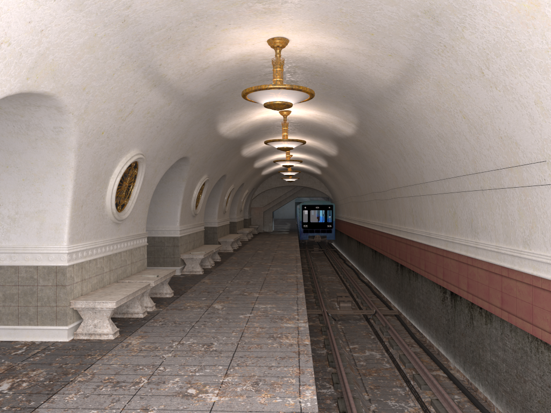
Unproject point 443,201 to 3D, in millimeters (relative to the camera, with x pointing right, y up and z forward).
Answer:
(2900, 79, 8231)

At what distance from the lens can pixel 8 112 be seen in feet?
17.2

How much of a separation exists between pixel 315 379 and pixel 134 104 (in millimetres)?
4996

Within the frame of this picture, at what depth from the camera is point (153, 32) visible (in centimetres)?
522

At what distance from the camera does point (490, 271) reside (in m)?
6.46

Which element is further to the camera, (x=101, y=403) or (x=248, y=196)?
(x=248, y=196)

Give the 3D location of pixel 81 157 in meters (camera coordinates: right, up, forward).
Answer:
(-2.45, 0.62, 6.04)

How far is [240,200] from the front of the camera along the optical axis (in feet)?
81.0

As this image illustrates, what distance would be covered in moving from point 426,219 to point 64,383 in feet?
23.4

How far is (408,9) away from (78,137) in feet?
13.0

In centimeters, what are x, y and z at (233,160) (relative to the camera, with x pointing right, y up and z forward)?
(-141, 153, 1588)

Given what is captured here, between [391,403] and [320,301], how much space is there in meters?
6.31

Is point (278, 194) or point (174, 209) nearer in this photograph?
point (174, 209)

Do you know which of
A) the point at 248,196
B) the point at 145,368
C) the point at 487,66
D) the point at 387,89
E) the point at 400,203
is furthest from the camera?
the point at 248,196

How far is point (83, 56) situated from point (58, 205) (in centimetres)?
221

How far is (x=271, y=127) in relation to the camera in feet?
43.9

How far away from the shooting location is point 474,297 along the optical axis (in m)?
7.02

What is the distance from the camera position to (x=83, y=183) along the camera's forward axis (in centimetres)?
634

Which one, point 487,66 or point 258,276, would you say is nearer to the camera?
point 487,66

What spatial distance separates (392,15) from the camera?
16.5 ft

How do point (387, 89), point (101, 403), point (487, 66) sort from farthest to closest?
1. point (387, 89)
2. point (487, 66)
3. point (101, 403)

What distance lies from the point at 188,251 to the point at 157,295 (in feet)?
12.7

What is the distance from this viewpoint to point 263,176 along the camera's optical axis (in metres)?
27.8
